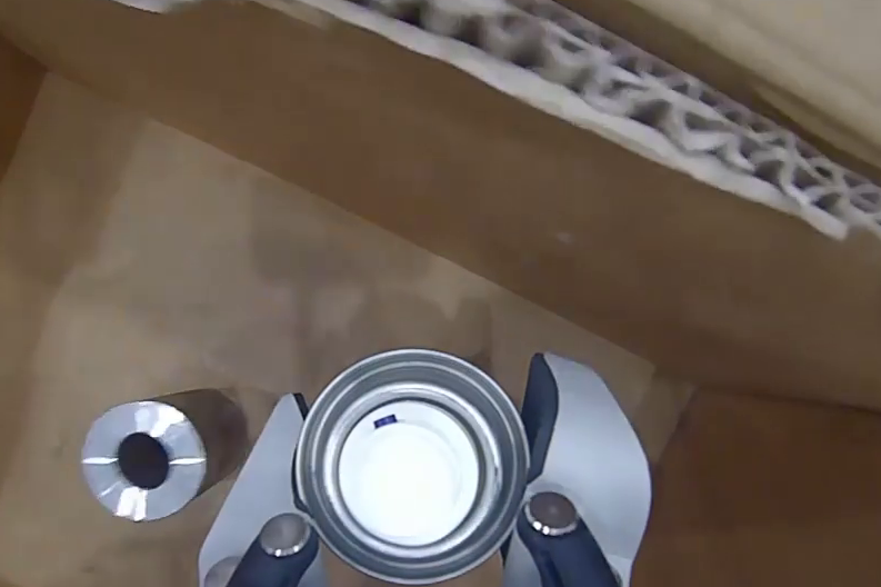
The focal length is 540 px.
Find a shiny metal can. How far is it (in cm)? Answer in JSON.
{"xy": [412, 449], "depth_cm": 9.6}
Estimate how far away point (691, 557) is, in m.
0.18
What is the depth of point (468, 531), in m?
0.10
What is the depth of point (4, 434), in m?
0.22
